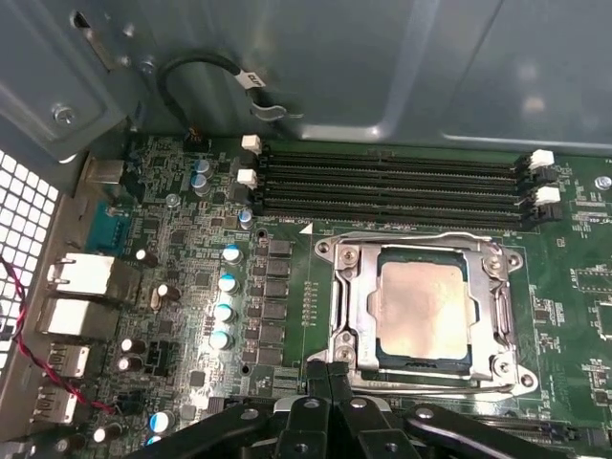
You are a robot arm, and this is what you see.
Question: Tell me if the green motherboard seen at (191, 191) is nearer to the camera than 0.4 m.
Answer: Yep.

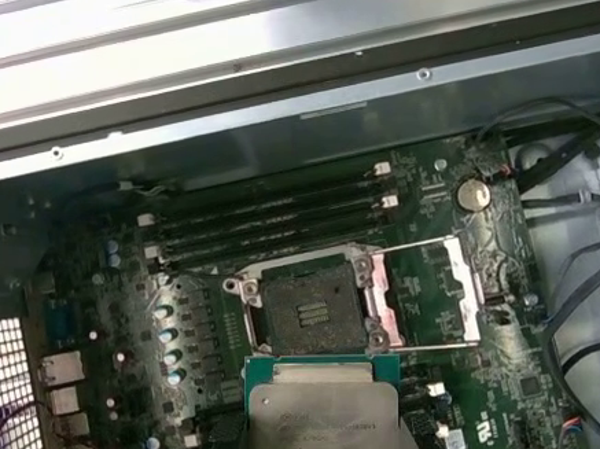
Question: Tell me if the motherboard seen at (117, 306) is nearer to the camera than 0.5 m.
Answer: Yep.

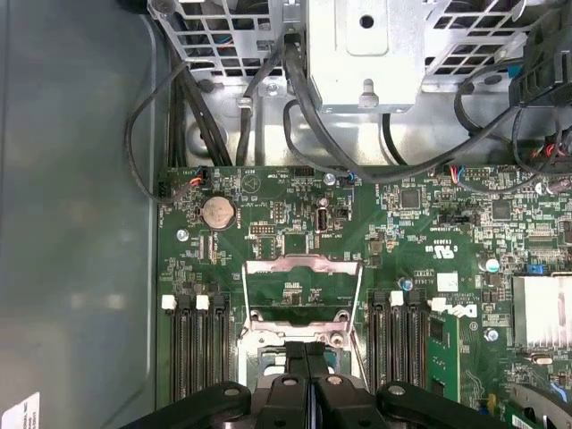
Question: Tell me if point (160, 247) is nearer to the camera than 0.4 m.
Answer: Yep.

